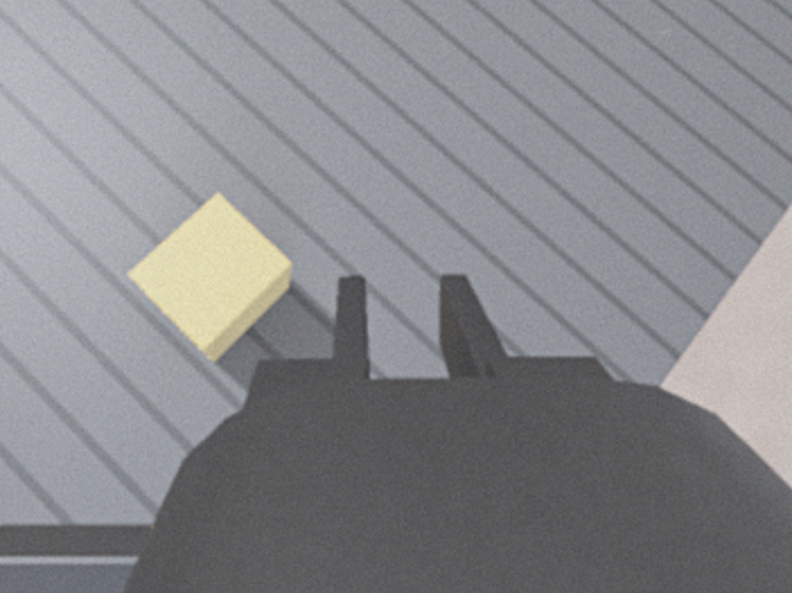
How far apart are the fingertips and the block at (215, 276)? Tell me briefly.
Answer: About 4.3 inches.
Advance the TCP 2.7 inches along its approach direction: would it remain short of the point at (425, 201)?
Answer: Yes
Align with the point at (425, 201): left or right? Tell me briefly.
Answer: For the point at (425, 201), it's right.
